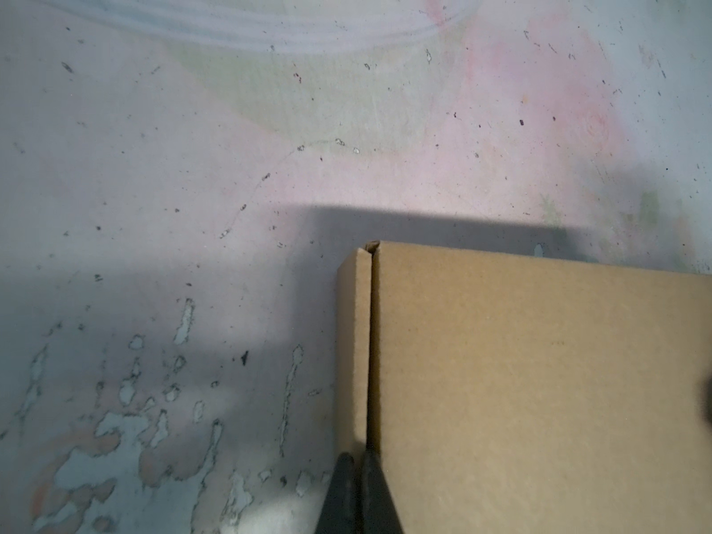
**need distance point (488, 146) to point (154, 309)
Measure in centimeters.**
21 cm.

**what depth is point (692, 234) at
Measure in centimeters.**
31 cm.

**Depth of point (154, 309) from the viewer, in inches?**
4 in.

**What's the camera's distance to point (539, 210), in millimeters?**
216 mm.

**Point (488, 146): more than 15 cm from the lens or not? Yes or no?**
Yes.

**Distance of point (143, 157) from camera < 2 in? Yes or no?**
No.

